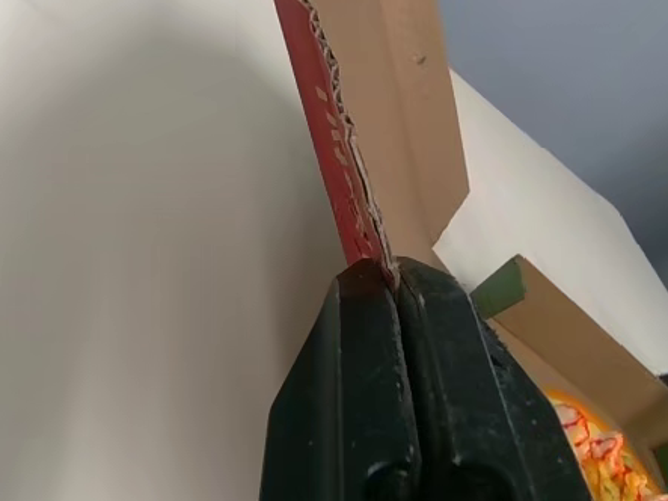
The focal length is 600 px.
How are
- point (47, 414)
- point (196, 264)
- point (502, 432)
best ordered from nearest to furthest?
1. point (502, 432)
2. point (47, 414)
3. point (196, 264)

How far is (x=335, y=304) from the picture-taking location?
0.248ft

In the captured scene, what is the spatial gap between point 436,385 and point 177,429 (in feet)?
0.476

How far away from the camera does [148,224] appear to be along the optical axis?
0.232m

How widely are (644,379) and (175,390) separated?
0.338 meters

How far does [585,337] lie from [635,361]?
4.5cm

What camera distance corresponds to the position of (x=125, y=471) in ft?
0.558

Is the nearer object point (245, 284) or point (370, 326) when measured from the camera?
point (370, 326)

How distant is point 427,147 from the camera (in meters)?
0.303

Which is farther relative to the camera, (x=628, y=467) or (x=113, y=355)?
(x=628, y=467)

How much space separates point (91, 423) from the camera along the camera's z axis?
0.171 m

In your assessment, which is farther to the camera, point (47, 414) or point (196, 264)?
point (196, 264)

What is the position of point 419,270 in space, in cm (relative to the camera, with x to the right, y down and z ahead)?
(1.2, 0.3, 8.3)

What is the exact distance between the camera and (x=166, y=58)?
0.313m

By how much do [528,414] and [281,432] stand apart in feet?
0.086

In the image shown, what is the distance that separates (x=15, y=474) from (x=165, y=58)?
228mm

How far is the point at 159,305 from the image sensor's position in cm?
21.3

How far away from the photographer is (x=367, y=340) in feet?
0.226

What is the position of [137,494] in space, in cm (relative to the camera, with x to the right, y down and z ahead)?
(-5.5, 6.8, 16.8)

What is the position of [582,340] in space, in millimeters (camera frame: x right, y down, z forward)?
(160, 58, 383)

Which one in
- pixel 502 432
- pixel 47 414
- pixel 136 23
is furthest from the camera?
pixel 136 23

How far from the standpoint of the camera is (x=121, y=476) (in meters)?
0.169
